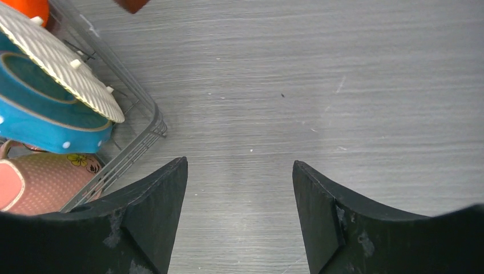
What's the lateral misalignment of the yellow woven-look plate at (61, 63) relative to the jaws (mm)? 174 left
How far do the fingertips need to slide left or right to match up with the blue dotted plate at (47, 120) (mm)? 186 left
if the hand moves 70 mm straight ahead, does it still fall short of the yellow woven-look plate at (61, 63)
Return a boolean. true
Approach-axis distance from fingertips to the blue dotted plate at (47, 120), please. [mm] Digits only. 80
